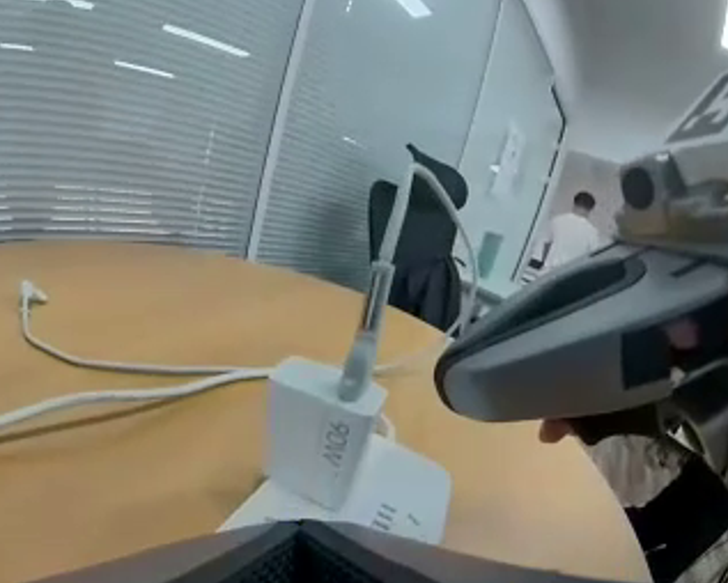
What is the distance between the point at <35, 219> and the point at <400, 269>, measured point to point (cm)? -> 97.4 cm.
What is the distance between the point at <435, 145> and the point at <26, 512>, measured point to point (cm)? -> 165.8 cm.
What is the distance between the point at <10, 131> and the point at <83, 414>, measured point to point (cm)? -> 67.2 cm.
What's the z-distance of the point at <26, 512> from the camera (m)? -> 0.090 m.
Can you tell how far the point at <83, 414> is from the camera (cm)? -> 16.4 cm.
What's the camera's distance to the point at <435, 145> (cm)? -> 150.4 cm.
